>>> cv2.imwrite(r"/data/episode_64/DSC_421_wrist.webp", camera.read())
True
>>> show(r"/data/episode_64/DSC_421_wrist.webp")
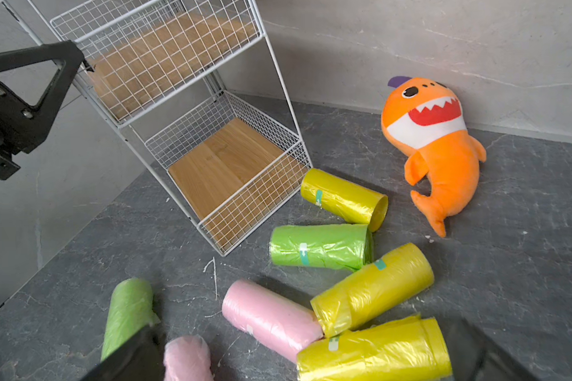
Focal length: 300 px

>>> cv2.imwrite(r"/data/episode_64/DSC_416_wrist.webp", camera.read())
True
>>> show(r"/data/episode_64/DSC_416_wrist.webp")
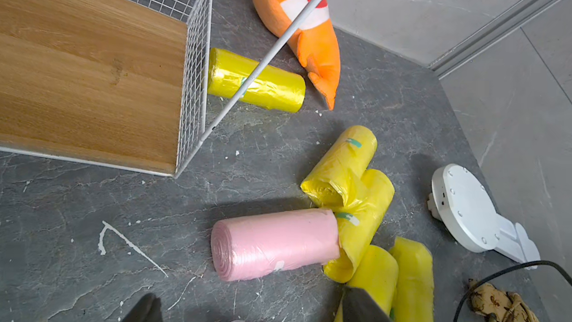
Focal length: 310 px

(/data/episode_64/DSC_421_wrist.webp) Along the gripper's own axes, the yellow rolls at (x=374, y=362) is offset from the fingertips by 5.5 centimeters to the right, 19.0 centimeters down and 11.3 centimeters forward.
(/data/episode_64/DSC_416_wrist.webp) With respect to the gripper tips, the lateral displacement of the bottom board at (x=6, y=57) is 21.2 centimeters to the left.
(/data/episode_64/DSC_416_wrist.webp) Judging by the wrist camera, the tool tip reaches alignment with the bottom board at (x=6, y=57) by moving up.
